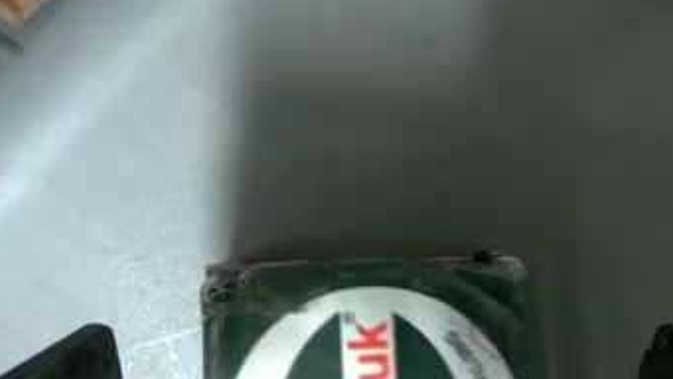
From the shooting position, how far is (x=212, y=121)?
0.475 ft

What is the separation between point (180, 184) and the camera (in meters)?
0.145

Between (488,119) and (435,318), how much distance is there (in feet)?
0.158

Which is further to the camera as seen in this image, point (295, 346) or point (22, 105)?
point (22, 105)

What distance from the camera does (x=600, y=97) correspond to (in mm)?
140

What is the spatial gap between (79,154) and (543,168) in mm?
103

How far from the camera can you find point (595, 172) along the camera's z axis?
141 mm

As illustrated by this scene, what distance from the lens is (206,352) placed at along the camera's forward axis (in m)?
0.125

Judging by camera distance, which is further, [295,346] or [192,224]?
[192,224]

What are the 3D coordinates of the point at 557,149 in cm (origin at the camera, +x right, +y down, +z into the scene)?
(5.0, -0.9, 14.1)

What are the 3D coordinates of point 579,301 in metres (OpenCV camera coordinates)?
(0.054, 0.025, 0.141)

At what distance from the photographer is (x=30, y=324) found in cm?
14.6

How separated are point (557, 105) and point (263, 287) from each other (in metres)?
0.076

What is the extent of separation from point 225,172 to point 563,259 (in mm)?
78

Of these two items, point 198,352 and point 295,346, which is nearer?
point 295,346

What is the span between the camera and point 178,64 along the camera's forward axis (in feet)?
0.473

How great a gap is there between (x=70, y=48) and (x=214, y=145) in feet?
0.122

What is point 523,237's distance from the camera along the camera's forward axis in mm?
142

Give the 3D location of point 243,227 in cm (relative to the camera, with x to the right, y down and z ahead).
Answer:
(-2.0, 0.8, 14.5)

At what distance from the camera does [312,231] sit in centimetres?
14.4
